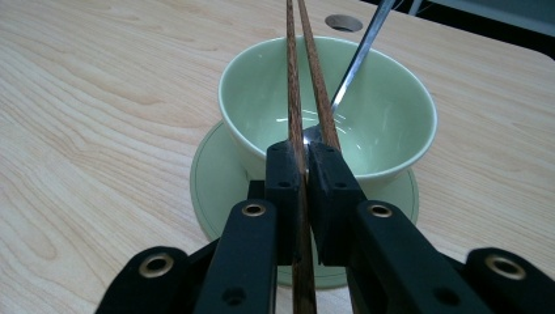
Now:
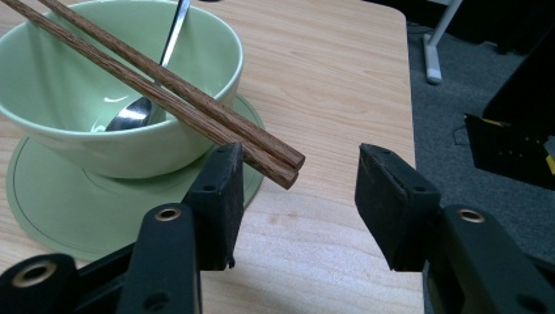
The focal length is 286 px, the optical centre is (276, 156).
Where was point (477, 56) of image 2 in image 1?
out of view
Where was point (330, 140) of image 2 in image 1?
[481, 197]
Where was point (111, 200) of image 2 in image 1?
hidden
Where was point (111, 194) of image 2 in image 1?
hidden
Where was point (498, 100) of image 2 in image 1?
out of view
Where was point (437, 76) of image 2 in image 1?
hidden
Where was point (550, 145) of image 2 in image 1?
out of view
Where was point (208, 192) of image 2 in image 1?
on the gripper
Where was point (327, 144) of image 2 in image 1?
[478, 201]
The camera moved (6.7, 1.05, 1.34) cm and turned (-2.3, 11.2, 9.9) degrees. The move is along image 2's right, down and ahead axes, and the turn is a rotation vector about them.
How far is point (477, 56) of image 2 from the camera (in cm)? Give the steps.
Match in image 1: out of view, so can't triangulate
Depth by eye ≈ 165.5 cm
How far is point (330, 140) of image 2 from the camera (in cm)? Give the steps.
Match in image 1: (481, 197)
Lens distortion: small
Without the rotation = (481, 197) rotated by (2.3, -11.2, -9.9) degrees = (408, 154)
Shift in x = 408 - 330 = 78 px
Pixels from centre = 408 - 276 = 132 px
Depth = (focal length × move right - pixels from centre × move ahead) / shift = (286 × 6.7 - 132 × 1.34) / 78 = (1916.2 - 176.88) / 78 = 1739.32 / 78 = 22.3 cm
